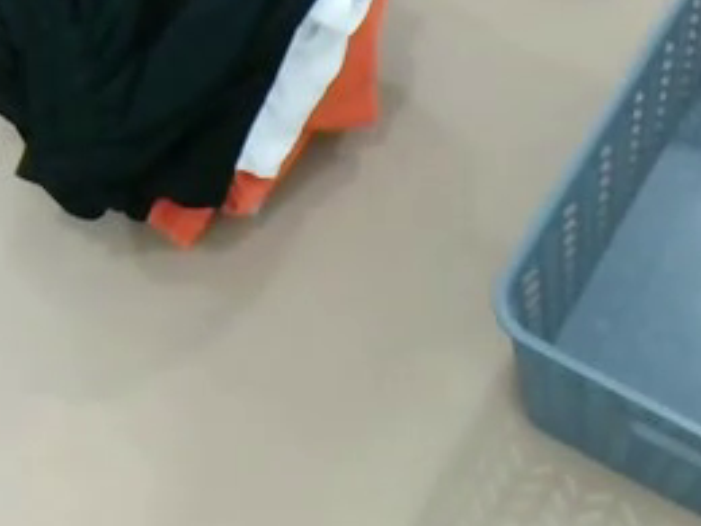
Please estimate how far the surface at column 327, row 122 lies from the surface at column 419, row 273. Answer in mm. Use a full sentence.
The distance separating the surface at column 327, row 122 and the surface at column 419, row 273 is roughly 99 millimeters.
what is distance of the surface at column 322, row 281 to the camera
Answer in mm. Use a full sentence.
The surface at column 322, row 281 appears at a camera distance of 536 millimeters.
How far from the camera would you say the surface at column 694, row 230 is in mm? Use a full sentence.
The distance between the lens and the surface at column 694, row 230 is 510 millimeters.
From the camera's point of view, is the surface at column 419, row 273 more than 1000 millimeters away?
No
